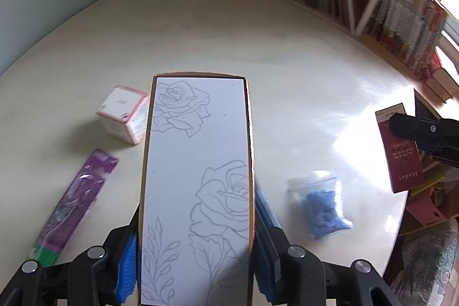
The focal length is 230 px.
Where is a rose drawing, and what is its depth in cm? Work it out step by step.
Pixel: (180, 105)
Endpoints: (153, 103), (207, 112)
Size in the image = √((207 − 153)² + (112 − 103)²) = 55 px
Physical size ≈ 2.6 cm
Depth = focal length × physical size / size in the image = 230 × 2.6 / 55 = 10.9 cm
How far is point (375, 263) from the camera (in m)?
0.21
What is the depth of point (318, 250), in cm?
22.2
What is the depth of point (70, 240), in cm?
23.2
